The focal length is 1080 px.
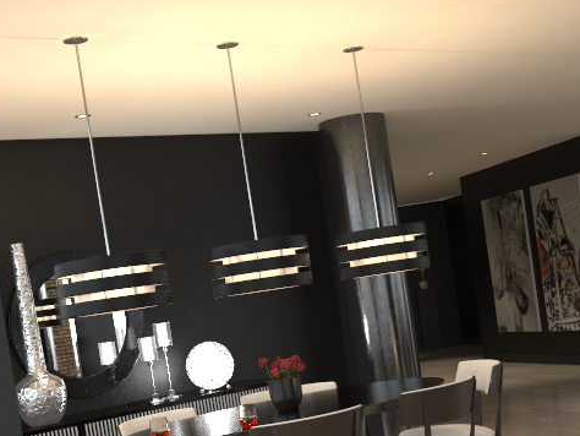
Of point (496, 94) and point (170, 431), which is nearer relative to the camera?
point (170, 431)

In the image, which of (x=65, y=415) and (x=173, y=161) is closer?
(x=65, y=415)

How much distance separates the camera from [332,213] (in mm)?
8985

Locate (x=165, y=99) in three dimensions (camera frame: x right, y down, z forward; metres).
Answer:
(-0.80, -0.75, 7.10)

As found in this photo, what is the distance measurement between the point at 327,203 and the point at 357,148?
0.73m

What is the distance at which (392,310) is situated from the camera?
8.73m

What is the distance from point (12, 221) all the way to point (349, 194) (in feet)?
8.94

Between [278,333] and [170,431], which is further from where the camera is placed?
[278,333]

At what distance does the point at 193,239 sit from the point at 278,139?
4.07 feet

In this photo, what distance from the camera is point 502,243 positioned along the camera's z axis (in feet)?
49.0

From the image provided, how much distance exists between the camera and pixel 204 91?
7024 mm

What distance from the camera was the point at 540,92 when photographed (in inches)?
361

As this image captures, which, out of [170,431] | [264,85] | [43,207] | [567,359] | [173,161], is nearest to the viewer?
[170,431]

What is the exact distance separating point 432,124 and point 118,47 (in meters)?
5.00

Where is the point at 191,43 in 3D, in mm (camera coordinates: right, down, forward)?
(-512, -894, 5753)

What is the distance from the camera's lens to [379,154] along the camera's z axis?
887cm

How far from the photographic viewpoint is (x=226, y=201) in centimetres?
871

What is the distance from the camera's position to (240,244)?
555 cm

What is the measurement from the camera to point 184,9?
5098 mm

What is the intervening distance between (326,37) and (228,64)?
0.63 m

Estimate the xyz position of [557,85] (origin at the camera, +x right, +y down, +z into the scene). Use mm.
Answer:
(2158, -1057, 8941)

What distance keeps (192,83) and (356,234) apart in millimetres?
1456

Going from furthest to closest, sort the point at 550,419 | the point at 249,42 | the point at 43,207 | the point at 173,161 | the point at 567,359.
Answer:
the point at 567,359
the point at 550,419
the point at 173,161
the point at 43,207
the point at 249,42
